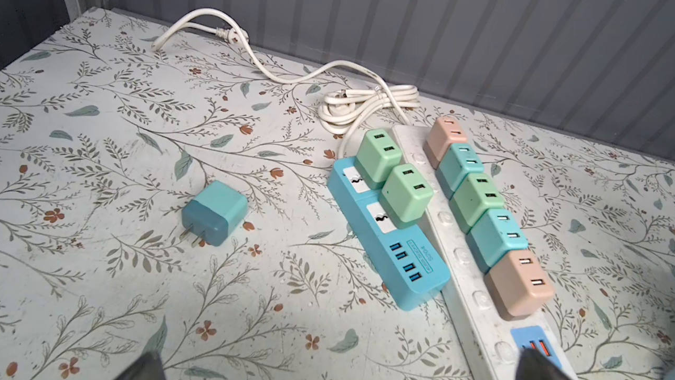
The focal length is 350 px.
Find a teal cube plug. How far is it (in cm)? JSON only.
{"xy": [214, 213], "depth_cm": 31.4}
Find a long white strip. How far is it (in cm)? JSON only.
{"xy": [462, 284], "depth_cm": 32.2}
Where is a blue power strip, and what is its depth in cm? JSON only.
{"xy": [402, 268], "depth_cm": 31.7}
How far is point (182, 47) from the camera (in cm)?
52.1
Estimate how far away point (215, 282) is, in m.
0.302
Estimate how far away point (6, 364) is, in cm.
23.3
